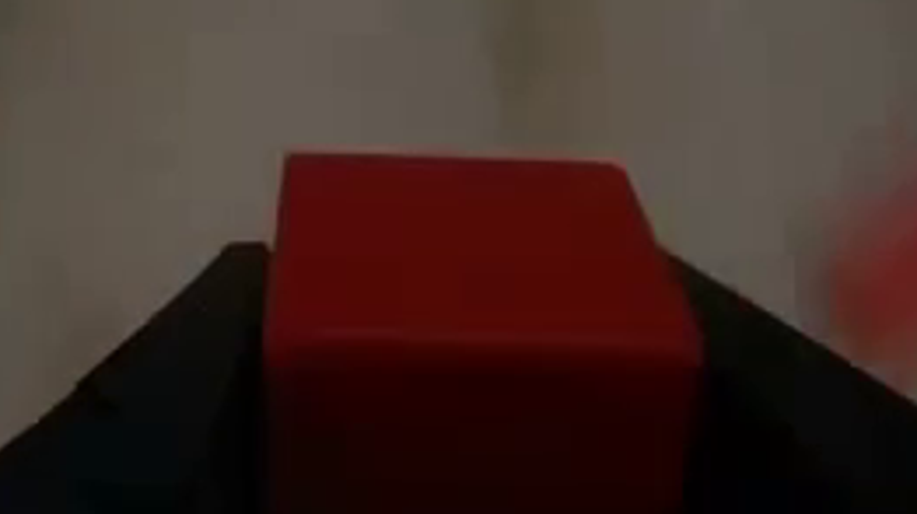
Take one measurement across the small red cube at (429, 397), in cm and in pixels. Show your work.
Real size ≈ 3.1 cm
Opposite edges: (268, 392), (691, 407)
Size in pixels = √((691 − 268)² + (407 − 392)²) = 423 px
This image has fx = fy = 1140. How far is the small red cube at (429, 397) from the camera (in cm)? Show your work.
Depth = focal length × real size / size in pixels = 1140 × 3.1 / 423 = 8.4 cm
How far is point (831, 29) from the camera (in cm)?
26.0
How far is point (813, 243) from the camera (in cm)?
24.3
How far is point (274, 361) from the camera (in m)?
0.080
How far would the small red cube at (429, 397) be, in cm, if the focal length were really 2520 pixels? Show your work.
Depth = focal length × real size / size in pixels = 2520 × 3.1 / 423 = 18.5 cm
